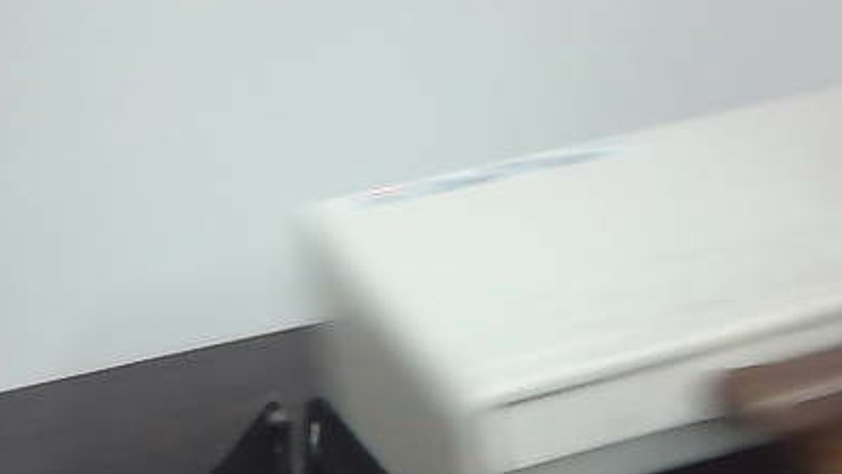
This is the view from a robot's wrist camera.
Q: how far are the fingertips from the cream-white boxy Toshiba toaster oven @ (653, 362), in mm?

211 mm

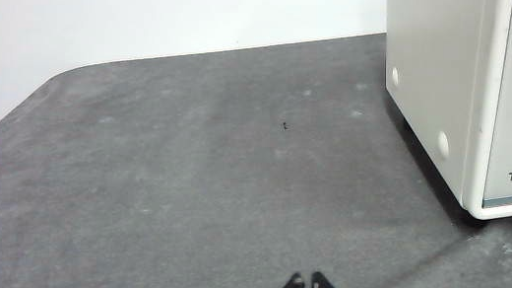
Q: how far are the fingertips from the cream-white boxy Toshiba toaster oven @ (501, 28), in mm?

150 mm

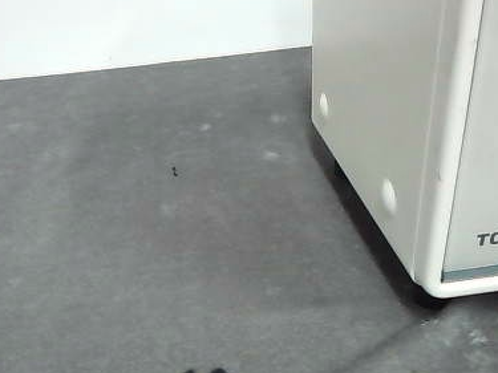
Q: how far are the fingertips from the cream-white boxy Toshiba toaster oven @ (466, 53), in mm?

149 mm

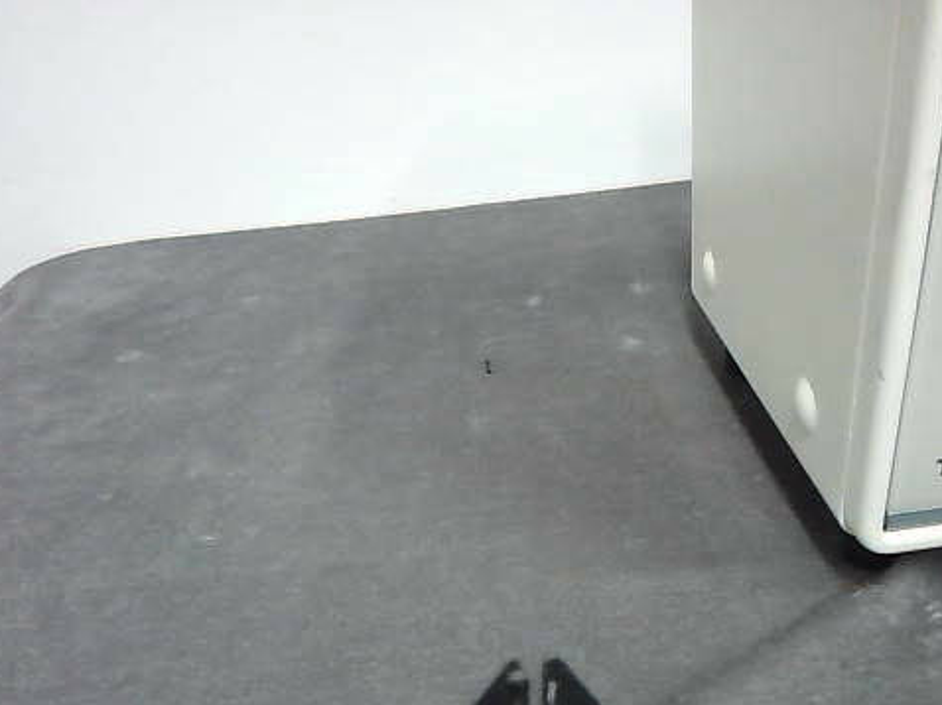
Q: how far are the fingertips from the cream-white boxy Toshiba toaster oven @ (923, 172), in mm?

150 mm

